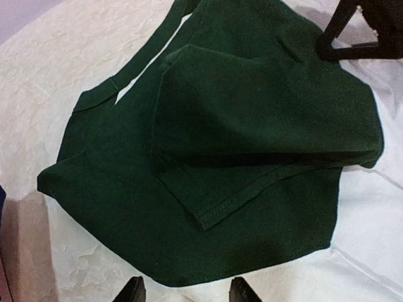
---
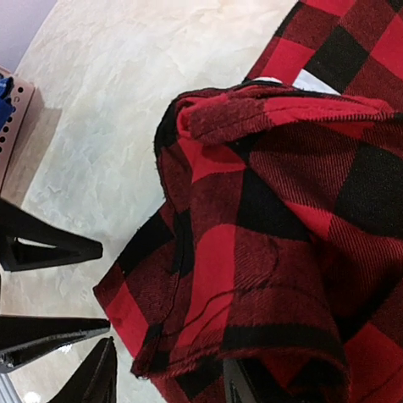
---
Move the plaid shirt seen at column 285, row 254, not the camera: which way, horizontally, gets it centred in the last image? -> left
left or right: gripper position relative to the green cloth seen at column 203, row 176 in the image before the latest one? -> left
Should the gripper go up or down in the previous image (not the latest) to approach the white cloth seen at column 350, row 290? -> down
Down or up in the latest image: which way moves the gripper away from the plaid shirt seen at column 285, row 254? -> down
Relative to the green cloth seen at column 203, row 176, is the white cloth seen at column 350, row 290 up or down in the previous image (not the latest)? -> down
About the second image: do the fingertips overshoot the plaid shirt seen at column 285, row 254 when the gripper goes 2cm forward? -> Yes
